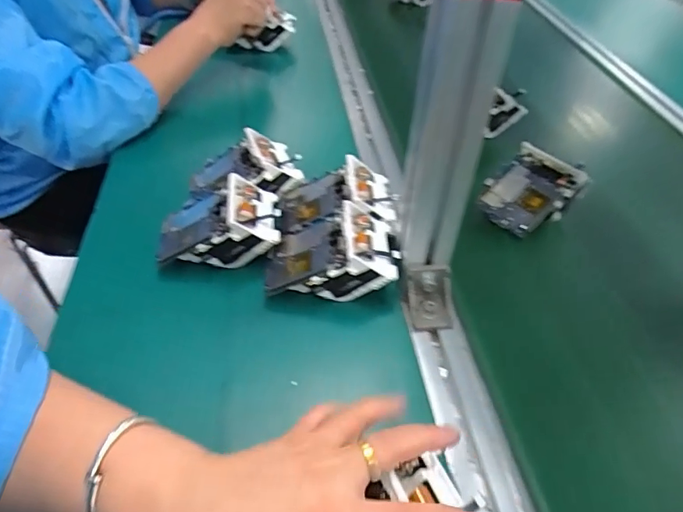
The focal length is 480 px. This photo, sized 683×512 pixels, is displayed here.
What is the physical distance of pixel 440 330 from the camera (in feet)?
1.345

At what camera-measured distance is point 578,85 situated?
1188mm

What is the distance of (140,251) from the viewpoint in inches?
20.59

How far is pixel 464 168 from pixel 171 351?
0.306m

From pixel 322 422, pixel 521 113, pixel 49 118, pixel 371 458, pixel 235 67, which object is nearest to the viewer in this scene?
pixel 371 458

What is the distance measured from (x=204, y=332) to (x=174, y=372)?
1.86 inches

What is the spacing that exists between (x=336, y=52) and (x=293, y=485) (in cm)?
80.5

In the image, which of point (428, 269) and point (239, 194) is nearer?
point (428, 269)

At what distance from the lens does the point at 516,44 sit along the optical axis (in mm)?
1130

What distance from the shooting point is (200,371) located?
0.435 metres

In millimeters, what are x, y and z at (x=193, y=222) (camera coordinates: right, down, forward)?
(-143, -32, 457)

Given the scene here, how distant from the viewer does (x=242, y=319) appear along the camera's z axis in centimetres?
42.7

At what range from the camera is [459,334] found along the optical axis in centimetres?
40.9

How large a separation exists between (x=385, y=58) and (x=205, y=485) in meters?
1.064

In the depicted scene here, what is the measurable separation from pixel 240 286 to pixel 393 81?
0.872 meters

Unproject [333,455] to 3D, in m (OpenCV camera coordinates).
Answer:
(-0.004, 0.109, 0.260)

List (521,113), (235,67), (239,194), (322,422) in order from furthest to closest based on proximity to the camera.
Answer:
(235,67) > (521,113) > (239,194) > (322,422)

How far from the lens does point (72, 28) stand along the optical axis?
25.92 inches

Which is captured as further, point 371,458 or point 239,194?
point 239,194

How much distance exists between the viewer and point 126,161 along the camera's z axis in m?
0.604

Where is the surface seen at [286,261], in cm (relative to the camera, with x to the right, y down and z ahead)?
(-5.0, 0.5, 43.2)

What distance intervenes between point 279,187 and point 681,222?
492mm

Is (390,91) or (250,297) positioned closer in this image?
(250,297)
